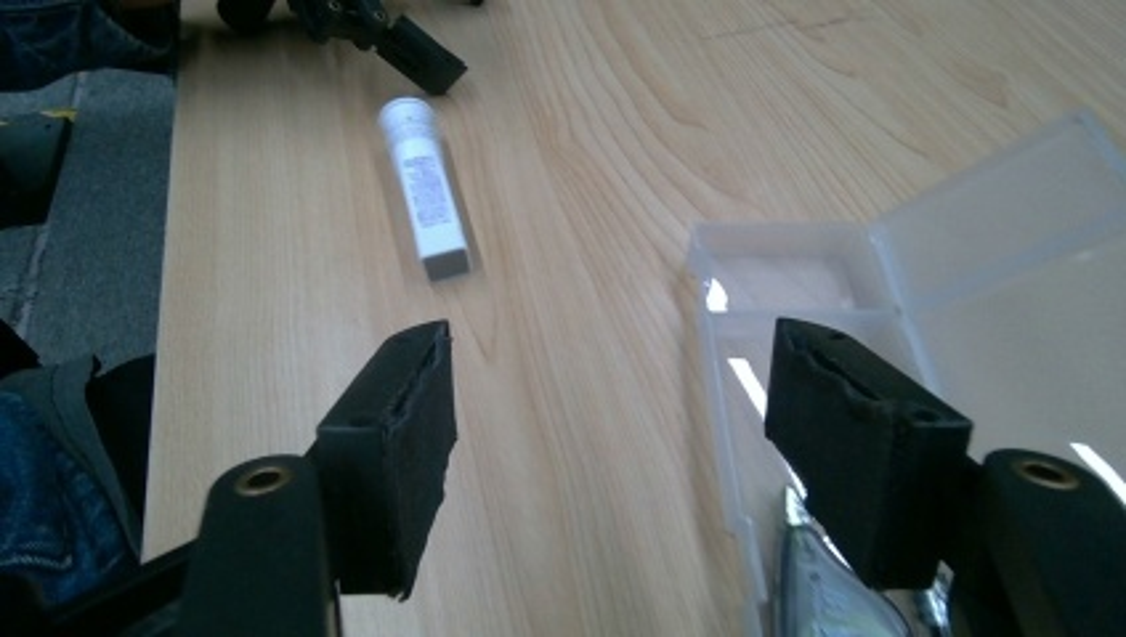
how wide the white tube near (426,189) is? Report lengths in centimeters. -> 2.0cm
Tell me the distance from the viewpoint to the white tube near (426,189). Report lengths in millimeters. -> 241mm
